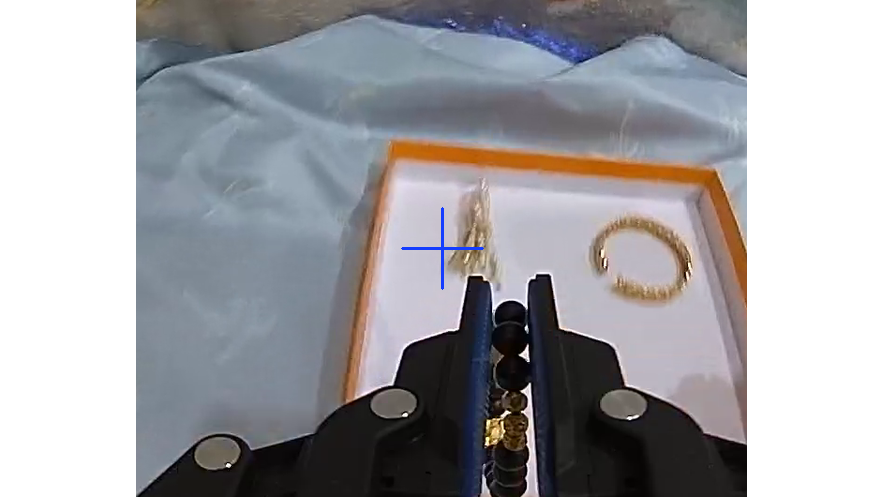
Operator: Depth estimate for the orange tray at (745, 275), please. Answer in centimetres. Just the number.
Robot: 29.0
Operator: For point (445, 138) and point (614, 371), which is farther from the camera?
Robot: point (445, 138)
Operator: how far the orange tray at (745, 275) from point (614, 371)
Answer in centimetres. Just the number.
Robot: 24.3
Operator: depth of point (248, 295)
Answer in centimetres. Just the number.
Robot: 29.1
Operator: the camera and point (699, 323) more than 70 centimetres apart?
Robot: no
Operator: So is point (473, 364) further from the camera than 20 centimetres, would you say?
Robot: no
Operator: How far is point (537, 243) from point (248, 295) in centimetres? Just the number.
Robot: 16.3
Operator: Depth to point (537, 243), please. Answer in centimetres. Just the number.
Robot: 33.0
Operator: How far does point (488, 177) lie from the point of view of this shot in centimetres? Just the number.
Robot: 34.6
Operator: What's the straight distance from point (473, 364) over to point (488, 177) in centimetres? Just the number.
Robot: 26.0
